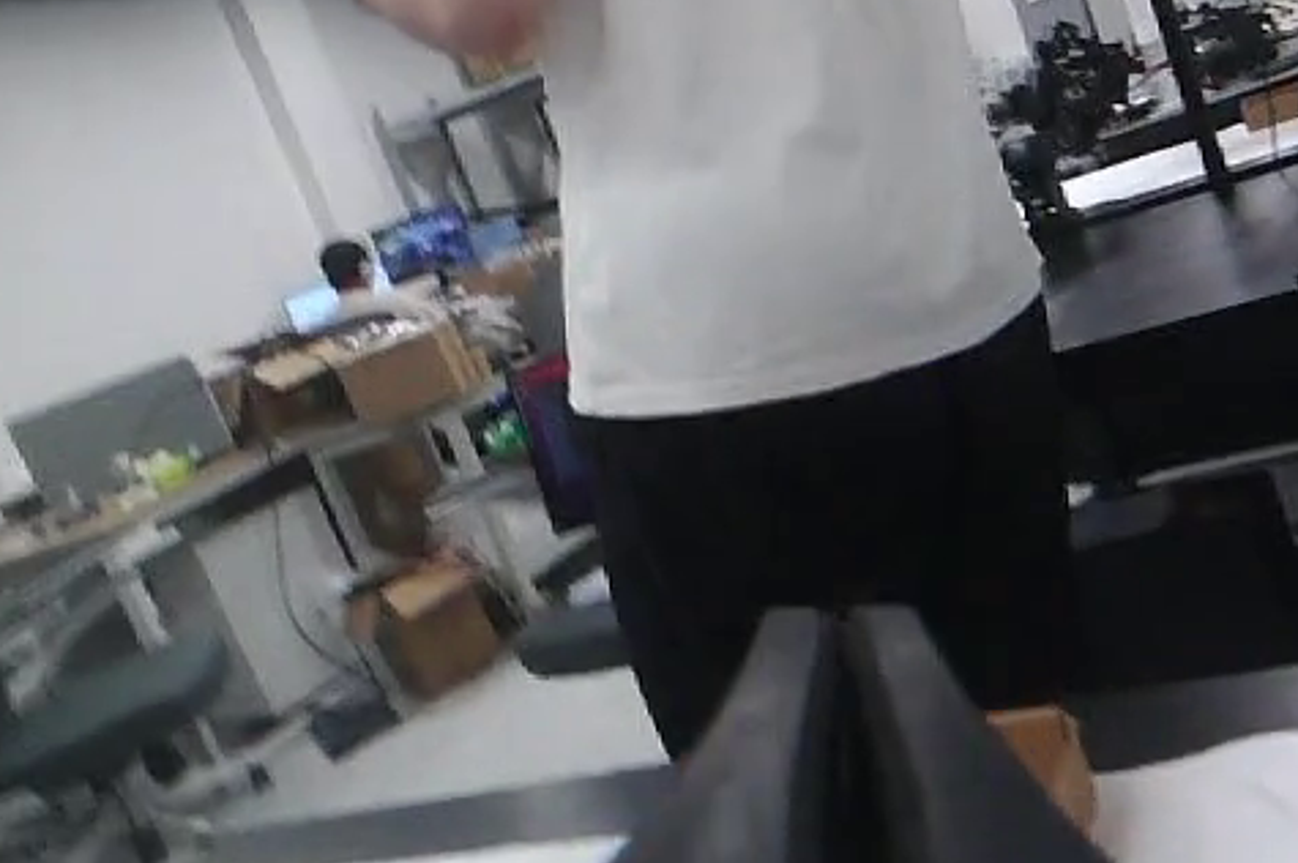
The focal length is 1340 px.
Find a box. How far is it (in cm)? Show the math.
Pixel: (424, 621)
Edge pixels: (400, 574), (456, 687)
Size in pixels = √((456 − 400)² + (687 − 574)²) = 126 px
Actual size ≈ 32.5 cm
Depth = focal length × actual size ÷ size in pixels = 1340 × 32.5 ÷ 126 = 345.6 cm
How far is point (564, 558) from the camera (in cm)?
363.8
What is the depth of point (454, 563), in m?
3.556
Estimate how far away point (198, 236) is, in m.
5.070
